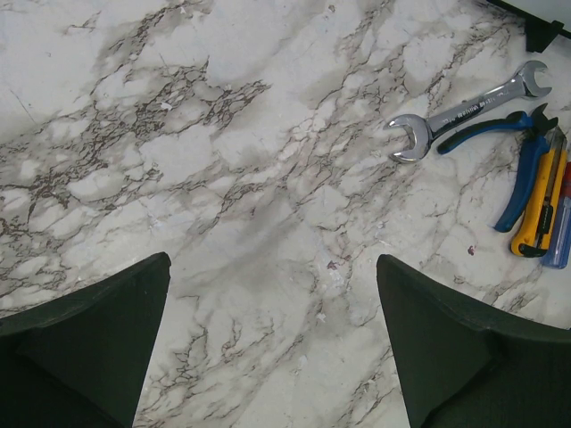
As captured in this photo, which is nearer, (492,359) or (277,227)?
(492,359)

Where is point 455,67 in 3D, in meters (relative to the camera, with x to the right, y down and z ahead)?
(0.175, -0.159, 0.363)

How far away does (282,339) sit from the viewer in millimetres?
298

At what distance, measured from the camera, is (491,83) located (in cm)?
37.4

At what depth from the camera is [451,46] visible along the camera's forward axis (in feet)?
1.194

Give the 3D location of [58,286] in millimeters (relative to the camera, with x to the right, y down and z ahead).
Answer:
(-171, 51, 258)

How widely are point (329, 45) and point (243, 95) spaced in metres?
0.099

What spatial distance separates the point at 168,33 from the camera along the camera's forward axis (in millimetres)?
291

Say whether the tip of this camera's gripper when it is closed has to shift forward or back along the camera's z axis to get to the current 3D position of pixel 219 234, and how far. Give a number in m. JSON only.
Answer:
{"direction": "forward", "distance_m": 0.142}

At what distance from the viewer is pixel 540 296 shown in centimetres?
37.1

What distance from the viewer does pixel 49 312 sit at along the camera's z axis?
85 mm

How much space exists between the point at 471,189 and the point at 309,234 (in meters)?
0.182

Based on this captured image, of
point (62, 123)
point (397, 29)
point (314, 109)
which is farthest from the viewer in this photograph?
point (397, 29)

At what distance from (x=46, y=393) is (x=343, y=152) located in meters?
0.288

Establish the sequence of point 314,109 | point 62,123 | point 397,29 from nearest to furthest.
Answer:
1. point 62,123
2. point 314,109
3. point 397,29

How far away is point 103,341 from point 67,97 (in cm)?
24.6

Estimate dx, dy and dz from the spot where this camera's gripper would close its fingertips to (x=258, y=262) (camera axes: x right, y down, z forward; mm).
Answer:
(-19, 19, 148)

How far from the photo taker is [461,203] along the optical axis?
354 mm

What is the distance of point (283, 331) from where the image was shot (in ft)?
0.979

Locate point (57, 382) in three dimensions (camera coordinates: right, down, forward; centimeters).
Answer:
(-5.2, 3.7, 7.7)

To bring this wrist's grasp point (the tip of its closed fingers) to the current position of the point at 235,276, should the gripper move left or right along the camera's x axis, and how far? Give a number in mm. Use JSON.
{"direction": "left", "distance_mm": 38}

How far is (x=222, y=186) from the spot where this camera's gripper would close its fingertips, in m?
0.159

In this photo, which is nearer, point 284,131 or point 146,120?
point 146,120

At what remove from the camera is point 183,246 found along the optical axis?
11.12 inches

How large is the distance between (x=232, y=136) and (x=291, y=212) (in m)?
0.082

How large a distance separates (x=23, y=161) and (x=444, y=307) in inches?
11.75

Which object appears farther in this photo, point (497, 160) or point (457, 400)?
point (497, 160)
